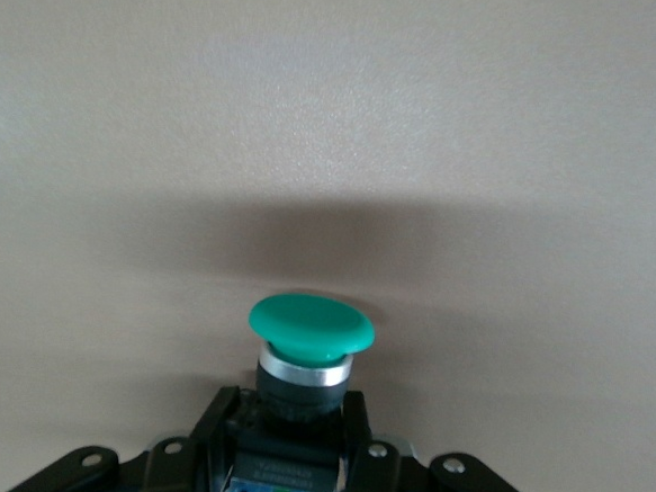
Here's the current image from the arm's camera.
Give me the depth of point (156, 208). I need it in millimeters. 165 millimeters
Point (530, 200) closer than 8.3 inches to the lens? yes
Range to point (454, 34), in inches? 5.9 inches
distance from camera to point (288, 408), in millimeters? 130 millimeters
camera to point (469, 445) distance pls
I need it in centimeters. 17.1 centimeters
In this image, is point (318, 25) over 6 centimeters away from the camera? yes
